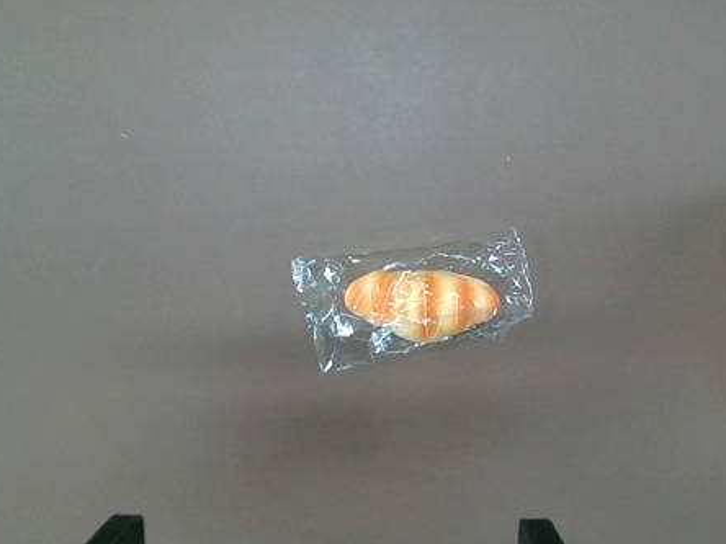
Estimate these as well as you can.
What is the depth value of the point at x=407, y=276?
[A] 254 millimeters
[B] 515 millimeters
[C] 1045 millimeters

B

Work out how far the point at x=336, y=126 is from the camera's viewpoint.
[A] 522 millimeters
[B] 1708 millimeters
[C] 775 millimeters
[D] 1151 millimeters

A

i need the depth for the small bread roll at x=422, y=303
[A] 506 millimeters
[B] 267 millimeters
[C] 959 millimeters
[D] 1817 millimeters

A

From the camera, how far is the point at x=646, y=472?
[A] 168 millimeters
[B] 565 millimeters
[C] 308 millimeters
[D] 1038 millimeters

B

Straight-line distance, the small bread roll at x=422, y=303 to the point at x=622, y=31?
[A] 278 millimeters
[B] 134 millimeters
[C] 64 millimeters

A

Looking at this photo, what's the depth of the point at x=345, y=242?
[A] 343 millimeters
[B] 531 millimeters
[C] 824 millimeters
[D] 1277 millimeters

B

